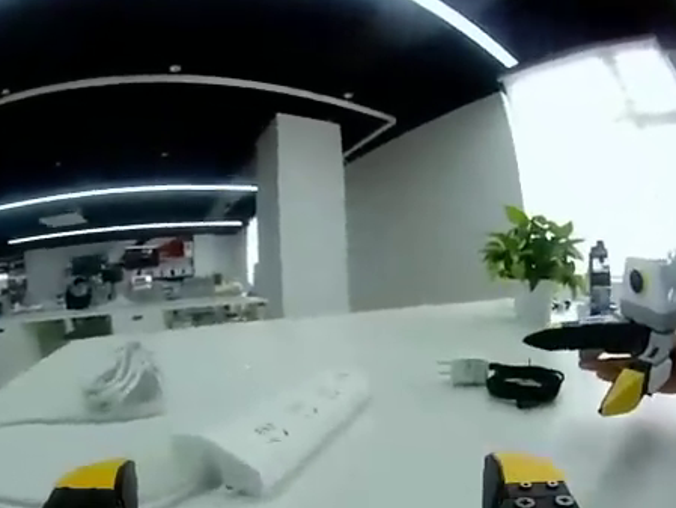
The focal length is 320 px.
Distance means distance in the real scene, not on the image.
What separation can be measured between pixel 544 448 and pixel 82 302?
3054 millimetres

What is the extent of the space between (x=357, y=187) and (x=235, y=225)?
2186 millimetres

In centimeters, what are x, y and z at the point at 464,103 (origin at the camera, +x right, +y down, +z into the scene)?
(122.2, -148.2, 264.8)

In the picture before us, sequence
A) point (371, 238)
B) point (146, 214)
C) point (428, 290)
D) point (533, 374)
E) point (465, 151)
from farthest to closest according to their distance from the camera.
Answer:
point (146, 214), point (371, 238), point (428, 290), point (465, 151), point (533, 374)

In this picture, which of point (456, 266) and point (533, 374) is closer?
point (533, 374)

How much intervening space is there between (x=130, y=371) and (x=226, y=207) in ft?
17.085

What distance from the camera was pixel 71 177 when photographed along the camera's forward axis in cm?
337.3

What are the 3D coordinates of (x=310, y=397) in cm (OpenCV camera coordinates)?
(-2.3, 12.6, 26.2)

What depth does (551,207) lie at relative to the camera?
6.665 feet

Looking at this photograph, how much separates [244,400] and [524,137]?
276.1 centimetres

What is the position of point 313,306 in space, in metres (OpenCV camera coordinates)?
(-0.234, 0.515, 3.080)

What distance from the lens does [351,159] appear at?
412.5 cm

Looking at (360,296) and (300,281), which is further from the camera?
(360,296)

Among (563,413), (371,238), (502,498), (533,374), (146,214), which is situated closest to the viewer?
(502,498)

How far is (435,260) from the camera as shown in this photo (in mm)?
2994

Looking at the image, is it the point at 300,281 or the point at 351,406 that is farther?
the point at 300,281

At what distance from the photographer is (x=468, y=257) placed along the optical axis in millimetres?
2683

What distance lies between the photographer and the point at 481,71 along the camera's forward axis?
7.778 ft

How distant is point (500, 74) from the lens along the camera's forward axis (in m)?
2.259

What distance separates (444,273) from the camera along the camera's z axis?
9.533 feet

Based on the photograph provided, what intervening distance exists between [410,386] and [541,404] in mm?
166

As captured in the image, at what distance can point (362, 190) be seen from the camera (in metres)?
3.960

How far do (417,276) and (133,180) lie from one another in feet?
13.608
